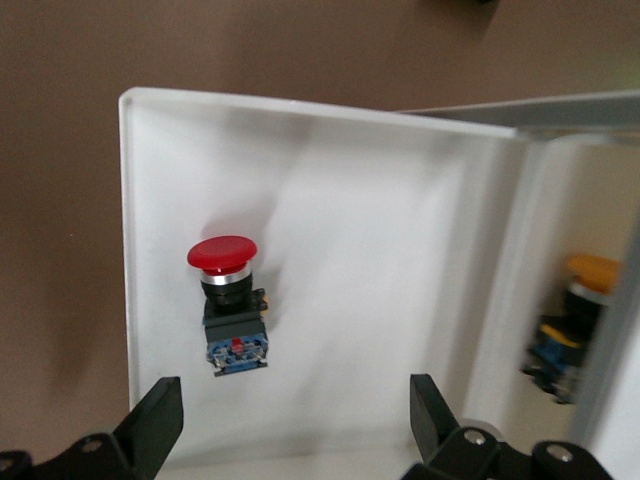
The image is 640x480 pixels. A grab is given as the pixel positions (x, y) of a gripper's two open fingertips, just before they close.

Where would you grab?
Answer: [[185, 309], [284, 291]]

